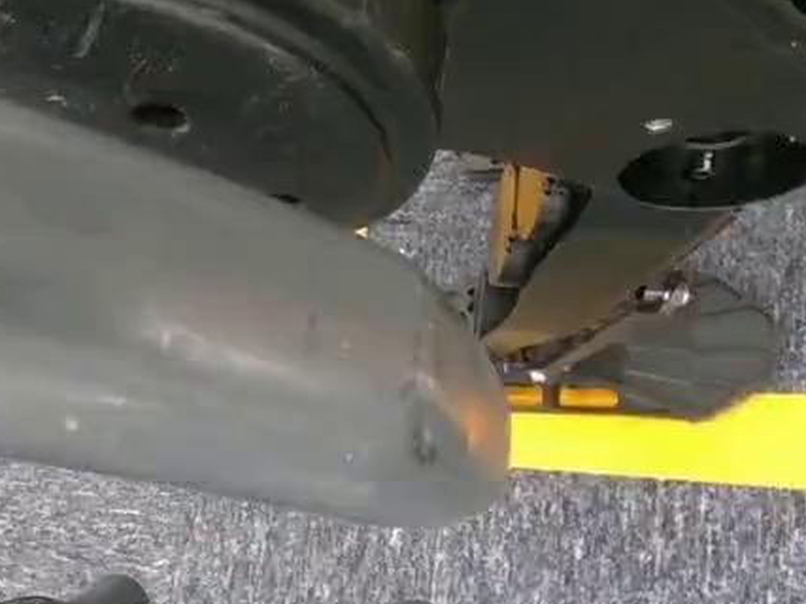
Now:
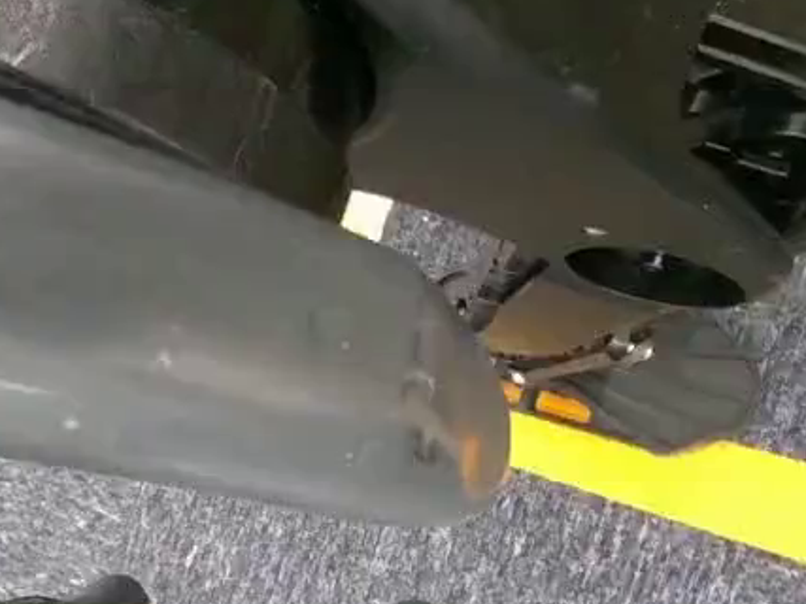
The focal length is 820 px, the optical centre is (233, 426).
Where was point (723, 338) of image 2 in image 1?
[729, 293]
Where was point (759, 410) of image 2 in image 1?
[785, 355]
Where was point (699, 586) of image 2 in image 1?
[777, 545]
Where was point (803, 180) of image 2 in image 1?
out of view
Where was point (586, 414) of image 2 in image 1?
[612, 399]
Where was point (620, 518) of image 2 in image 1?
[675, 495]
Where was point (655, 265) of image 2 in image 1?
[705, 170]
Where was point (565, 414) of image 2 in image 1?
[590, 403]
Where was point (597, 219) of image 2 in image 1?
[663, 109]
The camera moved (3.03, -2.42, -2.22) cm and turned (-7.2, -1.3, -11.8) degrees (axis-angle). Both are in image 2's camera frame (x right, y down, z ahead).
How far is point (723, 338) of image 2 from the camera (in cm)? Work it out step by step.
In image 1: (729, 293)
Lens distortion: small
Corrected for the turn = (729, 293) rotated by (7.2, 1.3, 11.8) degrees = (794, 294)
Shift in x = 794 - 723 = 71 px
Pixels from centre = 794 - 233 = 561 px
Depth = (focal length * move right - pixels from centre * move ahead) / shift = (820 * 3.03 - 561 * (-2.22)) / 71 = (2484.6 - (-1245.42)) / 71 = 3730.02 / 71 = 52.5 cm
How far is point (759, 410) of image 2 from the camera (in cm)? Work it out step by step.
In image 1: (785, 355)
Lens distortion: small
Corrected for the turn = (785, 355) rotated by (7.2, 1.3, 11.8) degrees = (832, 369)
Shift in x = 832 - 759 = 73 px
Pixels from centre = 832 - 233 = 599 px
Depth = (focal length * move right - pixels from centre * move ahead) / shift = (820 * 3.03 - 599 * (-2.22)) / 73 = (2484.6 - (-1329.78)) / 73 = 3814.38 / 73 = 52.3 cm
